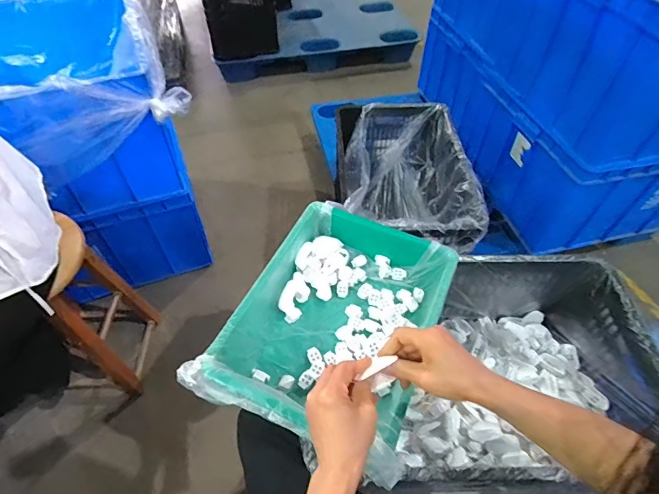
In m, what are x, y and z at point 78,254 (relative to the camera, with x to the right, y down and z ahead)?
(-0.546, 0.017, 0.872)

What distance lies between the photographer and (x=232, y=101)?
6.456 feet

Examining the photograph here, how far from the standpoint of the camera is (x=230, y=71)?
7.050ft

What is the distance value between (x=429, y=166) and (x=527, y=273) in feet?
2.211

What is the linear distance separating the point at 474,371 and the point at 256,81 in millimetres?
2004

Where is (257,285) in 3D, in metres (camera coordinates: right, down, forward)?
(-0.111, 0.059, 0.623)

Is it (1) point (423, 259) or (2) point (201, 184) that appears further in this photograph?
(2) point (201, 184)

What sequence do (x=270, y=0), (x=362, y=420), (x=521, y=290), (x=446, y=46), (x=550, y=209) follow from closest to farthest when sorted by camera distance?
(x=362, y=420), (x=521, y=290), (x=550, y=209), (x=446, y=46), (x=270, y=0)

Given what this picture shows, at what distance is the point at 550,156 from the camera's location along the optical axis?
1.188 m

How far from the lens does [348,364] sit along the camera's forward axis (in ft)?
1.330

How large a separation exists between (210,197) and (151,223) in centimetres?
35.0

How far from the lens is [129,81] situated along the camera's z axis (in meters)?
0.881

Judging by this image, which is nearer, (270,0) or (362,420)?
(362,420)

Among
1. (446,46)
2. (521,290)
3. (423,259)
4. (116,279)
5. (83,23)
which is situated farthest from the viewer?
(446,46)

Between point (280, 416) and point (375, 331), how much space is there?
205 millimetres

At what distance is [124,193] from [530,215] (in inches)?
53.89

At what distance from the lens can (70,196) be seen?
1048 millimetres

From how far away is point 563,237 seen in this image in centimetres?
150.8

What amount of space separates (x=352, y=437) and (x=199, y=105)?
2022 millimetres

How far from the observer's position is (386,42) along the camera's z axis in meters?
2.330

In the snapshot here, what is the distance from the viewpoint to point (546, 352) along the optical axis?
2.593 ft

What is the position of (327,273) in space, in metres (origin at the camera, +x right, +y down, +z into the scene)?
(-0.003, 0.046, 0.680)

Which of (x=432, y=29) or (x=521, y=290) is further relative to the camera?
(x=432, y=29)
